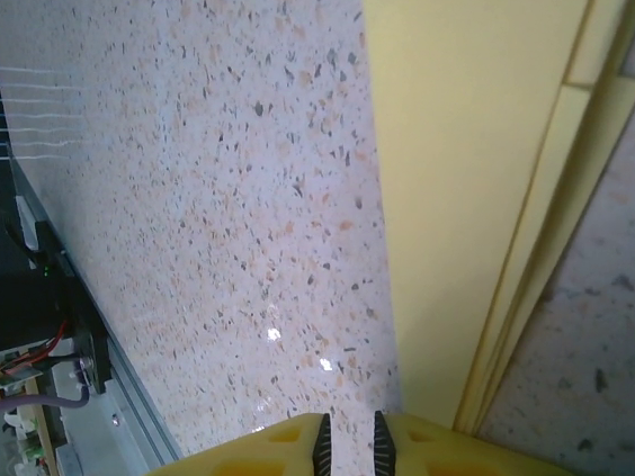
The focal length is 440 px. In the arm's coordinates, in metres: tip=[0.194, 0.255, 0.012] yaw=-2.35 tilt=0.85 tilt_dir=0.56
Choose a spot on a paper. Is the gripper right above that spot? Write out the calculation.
Paper: at (471, 165)
Spot straight below the gripper: (383, 417)
Error right in the image: about 0.021 m
Error up in the image: about 0.056 m
Image right, in the arm's axes = (cos(yaw), sin(yaw)) = (cos(-2.35), sin(-2.35)) = (-0.703, -0.711)
Image up, in the arm's axes = (-sin(yaw), cos(yaw)) = (0.711, -0.703)
Move = error right * image right + error up * image up = 0.021 * (-0.703, -0.711) + 0.056 * (0.711, -0.703) = (0.025, -0.054) m
Goal = tip + move = (0.194, 0.255) + (0.025, -0.054) = (0.219, 0.201) m
Length of the move = sqrt(0.025^2 + (-0.054)^2) = 0.060 m
Lined up (within 0.02 m)? 0.060 >= 0.02, so no
